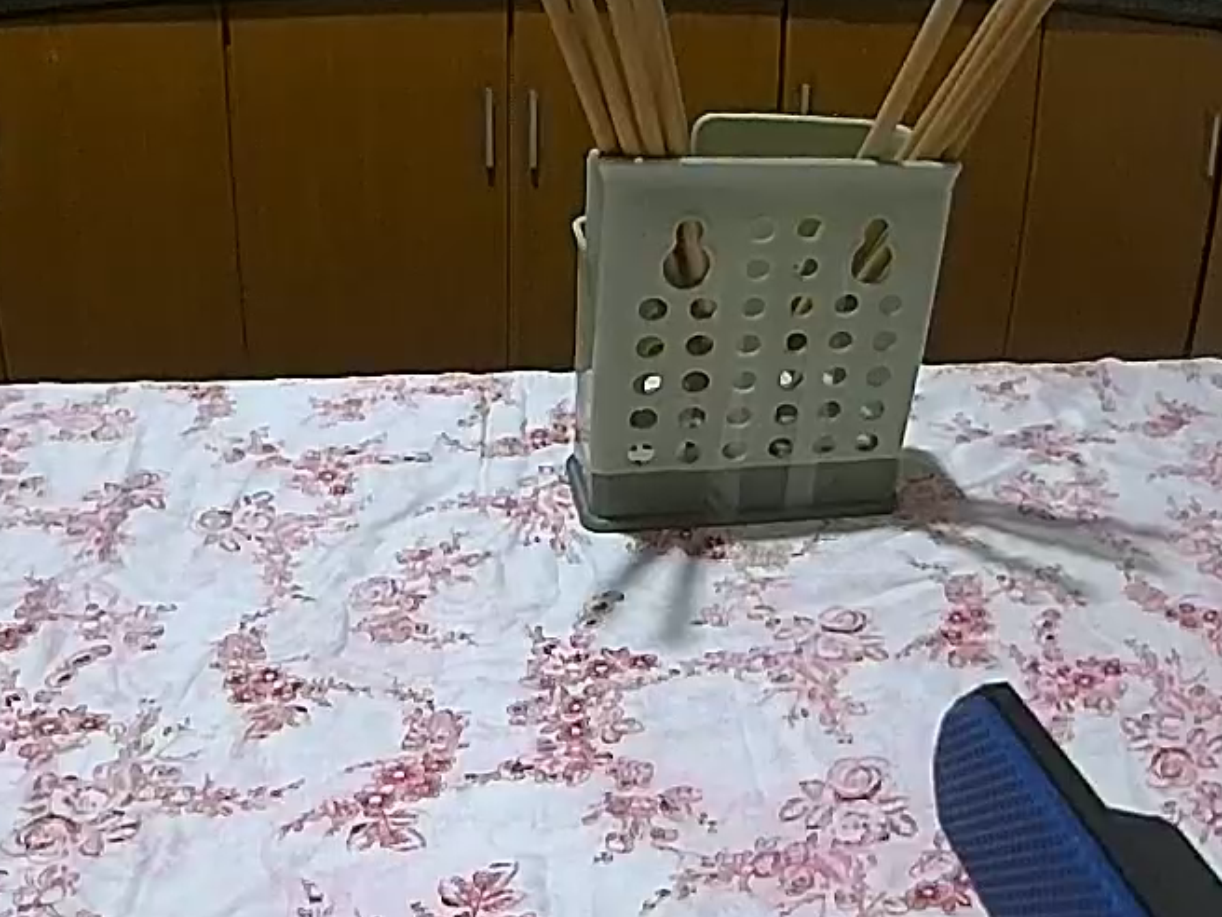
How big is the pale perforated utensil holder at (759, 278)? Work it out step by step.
True size ≈ 15.5 cm
Opposite edges: (758, 520), (768, 114)
Size in the image = √((768 - 758)² + (520 - 114)²) = 406 px
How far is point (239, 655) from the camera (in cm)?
35.5
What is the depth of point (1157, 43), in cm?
147.9
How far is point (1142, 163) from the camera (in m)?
1.556
